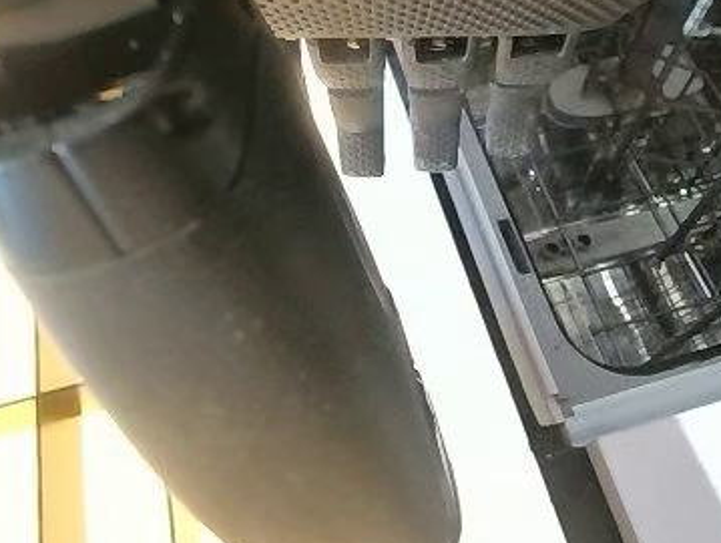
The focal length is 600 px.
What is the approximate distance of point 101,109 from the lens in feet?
0.156

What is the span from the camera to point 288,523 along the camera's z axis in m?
0.076

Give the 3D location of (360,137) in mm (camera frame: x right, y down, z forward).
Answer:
(0, -34, 157)

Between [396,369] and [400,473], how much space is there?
1.5 cm

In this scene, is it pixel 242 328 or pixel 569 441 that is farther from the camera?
pixel 569 441

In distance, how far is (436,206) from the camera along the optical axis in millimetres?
304

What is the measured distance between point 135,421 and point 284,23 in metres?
0.056

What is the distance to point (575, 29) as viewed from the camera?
0.085 m

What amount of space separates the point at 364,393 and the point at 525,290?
27.5 centimetres

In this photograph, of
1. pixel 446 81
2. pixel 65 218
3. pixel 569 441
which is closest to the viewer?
pixel 65 218

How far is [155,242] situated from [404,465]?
1.78 inches

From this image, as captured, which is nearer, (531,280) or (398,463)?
(398,463)

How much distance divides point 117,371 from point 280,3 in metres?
0.048

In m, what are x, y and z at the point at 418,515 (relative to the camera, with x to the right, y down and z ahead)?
(0.008, 0.035, 0.085)

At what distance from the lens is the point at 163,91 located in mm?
48

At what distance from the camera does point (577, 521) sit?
230mm

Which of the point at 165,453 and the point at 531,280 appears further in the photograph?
the point at 531,280

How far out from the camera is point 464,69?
0.132m

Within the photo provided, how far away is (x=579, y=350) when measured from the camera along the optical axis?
31.5 cm

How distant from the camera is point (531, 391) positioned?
0.995 ft

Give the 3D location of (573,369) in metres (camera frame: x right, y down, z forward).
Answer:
(0.111, 0.051, 0.308)

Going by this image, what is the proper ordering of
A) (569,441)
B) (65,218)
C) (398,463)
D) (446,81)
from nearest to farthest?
(65,218), (398,463), (446,81), (569,441)

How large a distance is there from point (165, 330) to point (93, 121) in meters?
0.019
